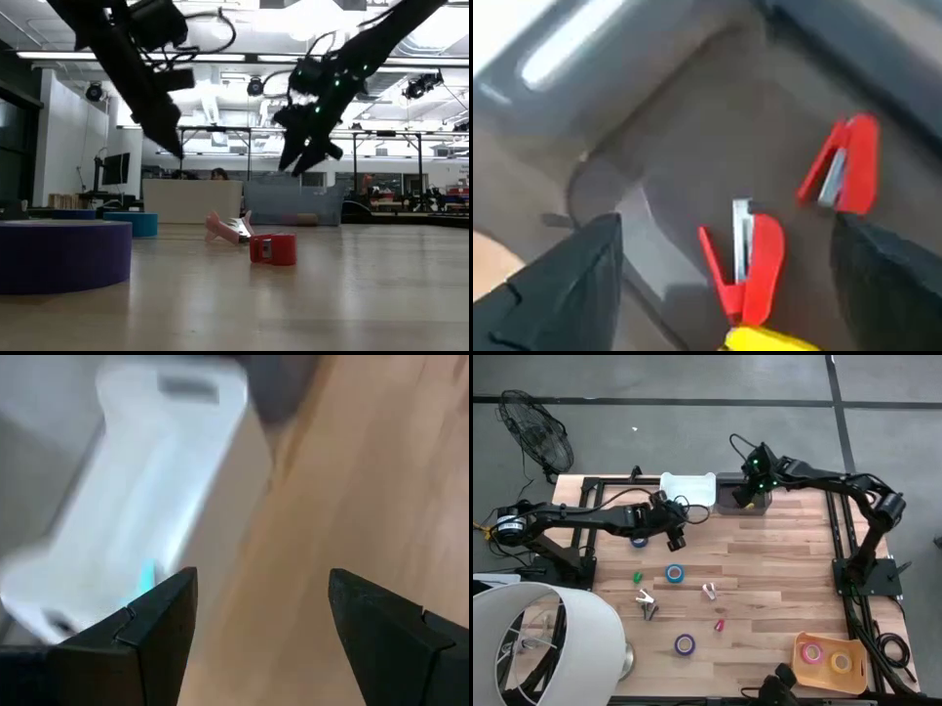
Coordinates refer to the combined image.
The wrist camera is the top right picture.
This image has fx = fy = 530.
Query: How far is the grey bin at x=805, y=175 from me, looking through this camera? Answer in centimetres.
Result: 21.4 centimetres
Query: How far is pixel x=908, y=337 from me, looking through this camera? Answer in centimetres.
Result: 7.9 centimetres
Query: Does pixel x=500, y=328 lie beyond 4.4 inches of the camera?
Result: No
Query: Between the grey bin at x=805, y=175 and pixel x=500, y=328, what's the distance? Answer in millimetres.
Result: 165 millimetres
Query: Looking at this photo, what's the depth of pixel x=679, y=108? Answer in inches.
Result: 8.9 inches
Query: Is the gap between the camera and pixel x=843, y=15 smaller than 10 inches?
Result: Yes
